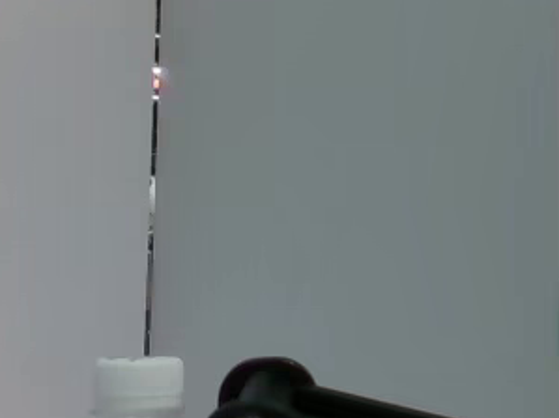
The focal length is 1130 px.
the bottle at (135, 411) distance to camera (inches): 16.2
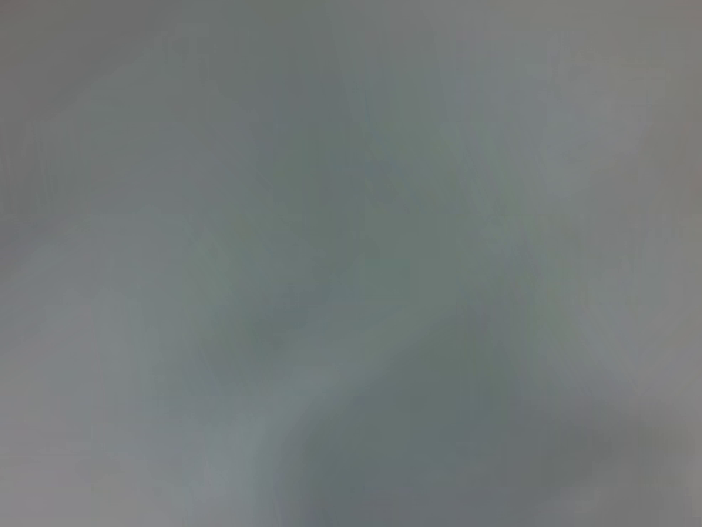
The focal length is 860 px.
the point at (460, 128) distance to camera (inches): 8.1
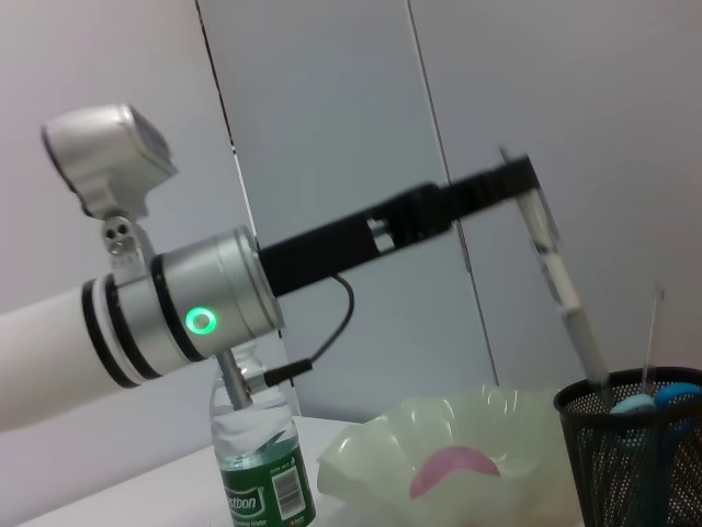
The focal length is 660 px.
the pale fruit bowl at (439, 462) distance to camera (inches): 18.4
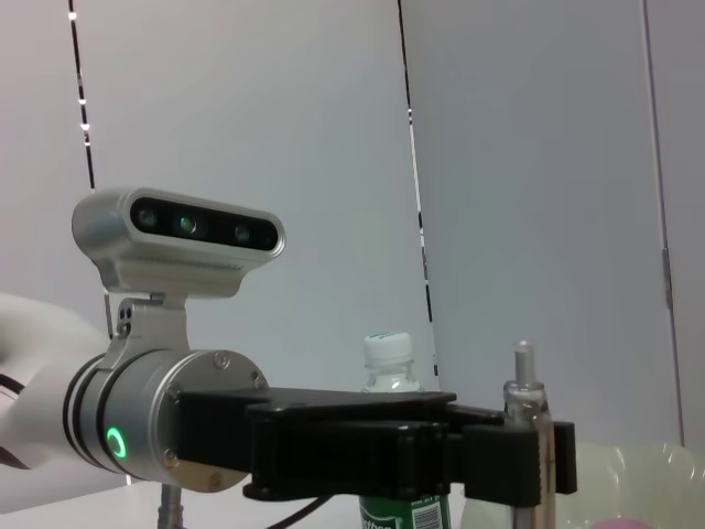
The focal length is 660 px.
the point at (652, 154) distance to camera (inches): 21.0
